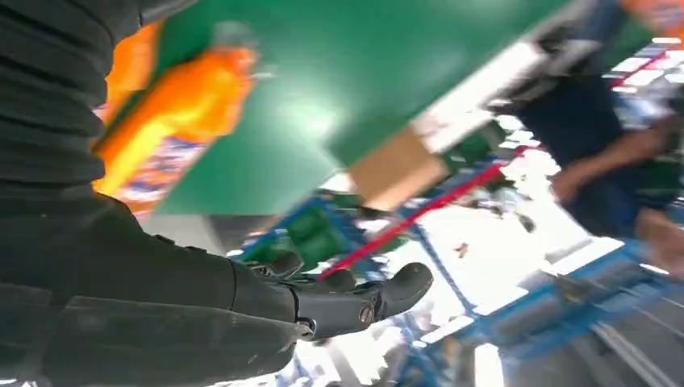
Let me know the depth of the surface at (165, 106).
approximately 31.2cm
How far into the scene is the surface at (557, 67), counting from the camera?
approximately 102.2cm
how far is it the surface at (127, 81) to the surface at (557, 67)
approximately 114.2cm
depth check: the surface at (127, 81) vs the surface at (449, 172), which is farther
the surface at (449, 172)
